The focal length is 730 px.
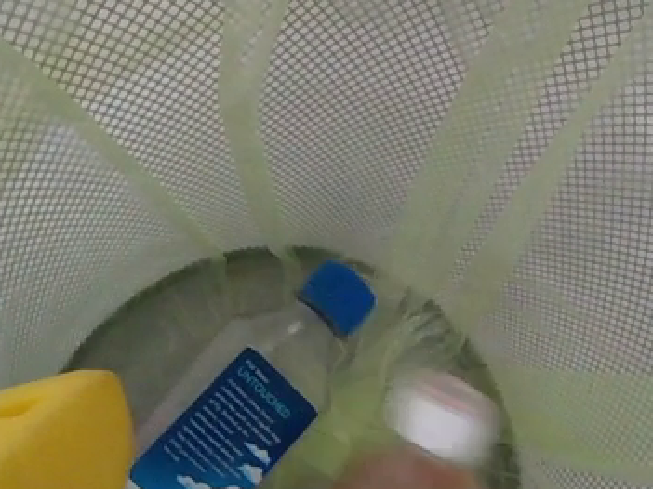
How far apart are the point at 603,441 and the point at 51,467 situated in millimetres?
236

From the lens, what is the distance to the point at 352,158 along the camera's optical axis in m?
0.268

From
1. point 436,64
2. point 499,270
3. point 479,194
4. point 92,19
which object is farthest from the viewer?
point 499,270

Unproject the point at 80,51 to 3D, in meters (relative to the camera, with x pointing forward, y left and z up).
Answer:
(0.174, 0.057, 0.045)

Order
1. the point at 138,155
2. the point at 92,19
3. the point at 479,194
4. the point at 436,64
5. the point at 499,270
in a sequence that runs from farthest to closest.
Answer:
the point at 499,270 → the point at 479,194 → the point at 138,155 → the point at 436,64 → the point at 92,19

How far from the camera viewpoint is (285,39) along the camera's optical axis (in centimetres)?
19.6

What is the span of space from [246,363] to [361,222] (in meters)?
0.077

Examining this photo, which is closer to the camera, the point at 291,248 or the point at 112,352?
the point at 112,352

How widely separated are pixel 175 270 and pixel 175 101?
0.132m

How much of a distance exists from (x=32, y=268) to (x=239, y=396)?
0.316 feet

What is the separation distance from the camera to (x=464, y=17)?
0.185 meters

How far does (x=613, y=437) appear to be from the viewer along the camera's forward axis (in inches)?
10.43

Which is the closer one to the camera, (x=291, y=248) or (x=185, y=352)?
(x=185, y=352)

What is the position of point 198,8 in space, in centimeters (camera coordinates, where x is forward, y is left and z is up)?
(17.7, 3.1, 5.7)

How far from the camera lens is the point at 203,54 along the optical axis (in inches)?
7.69

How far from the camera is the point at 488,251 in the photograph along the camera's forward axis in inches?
11.29

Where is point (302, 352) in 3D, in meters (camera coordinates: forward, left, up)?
(0.319, 0.009, -0.046)

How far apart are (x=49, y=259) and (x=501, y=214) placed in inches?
6.01

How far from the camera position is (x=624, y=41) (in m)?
0.171

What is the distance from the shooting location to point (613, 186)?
0.212m

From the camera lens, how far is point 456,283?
32.2cm

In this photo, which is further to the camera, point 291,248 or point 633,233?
point 291,248

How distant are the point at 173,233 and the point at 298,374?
78mm
